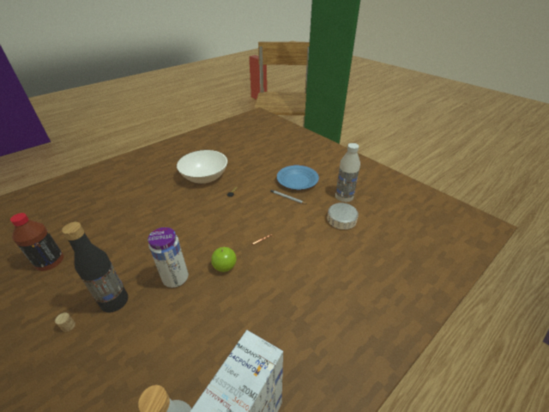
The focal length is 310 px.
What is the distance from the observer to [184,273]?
0.727m

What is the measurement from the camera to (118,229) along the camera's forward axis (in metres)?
0.883

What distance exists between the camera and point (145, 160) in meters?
1.173

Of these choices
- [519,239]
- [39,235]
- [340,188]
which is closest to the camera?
[39,235]

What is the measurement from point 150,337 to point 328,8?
1.708 m

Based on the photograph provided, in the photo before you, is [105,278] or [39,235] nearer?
[105,278]

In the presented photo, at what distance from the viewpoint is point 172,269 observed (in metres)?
0.688

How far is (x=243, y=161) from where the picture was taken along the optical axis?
116.0cm

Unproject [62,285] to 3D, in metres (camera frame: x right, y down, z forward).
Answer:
(-0.507, 0.190, 0.738)

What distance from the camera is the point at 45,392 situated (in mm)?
560

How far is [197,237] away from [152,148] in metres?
0.572

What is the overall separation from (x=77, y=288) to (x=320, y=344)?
0.574 meters

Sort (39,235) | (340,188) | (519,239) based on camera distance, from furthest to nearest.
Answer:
(519,239)
(340,188)
(39,235)

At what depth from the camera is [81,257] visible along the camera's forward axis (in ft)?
1.908

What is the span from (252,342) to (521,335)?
164.3 centimetres

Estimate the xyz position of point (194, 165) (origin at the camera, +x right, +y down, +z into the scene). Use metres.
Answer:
(-0.287, -0.146, 1.107)

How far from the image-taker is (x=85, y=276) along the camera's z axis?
600 millimetres

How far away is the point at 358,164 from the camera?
0.896 m

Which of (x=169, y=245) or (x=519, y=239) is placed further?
(x=519, y=239)

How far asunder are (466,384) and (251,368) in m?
1.341

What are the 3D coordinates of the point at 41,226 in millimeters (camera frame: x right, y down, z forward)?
(-554, 48, 735)

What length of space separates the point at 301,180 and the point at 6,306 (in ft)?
2.771
